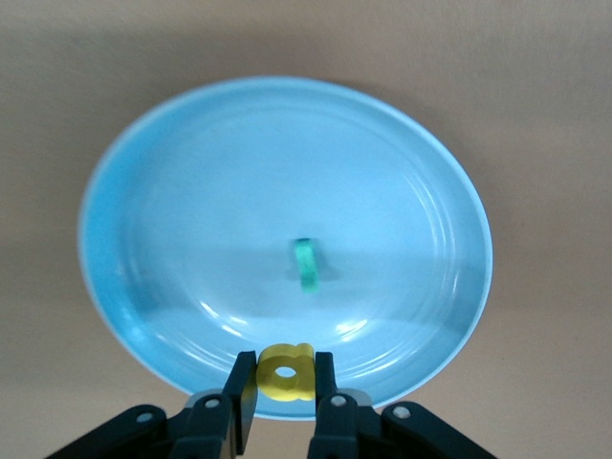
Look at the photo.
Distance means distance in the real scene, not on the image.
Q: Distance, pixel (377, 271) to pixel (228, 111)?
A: 0.111 meters.
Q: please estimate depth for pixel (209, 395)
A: 0.120 meters.
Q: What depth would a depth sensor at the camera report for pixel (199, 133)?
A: 0.165 meters.
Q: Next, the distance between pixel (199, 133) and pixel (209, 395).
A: 0.109 meters.
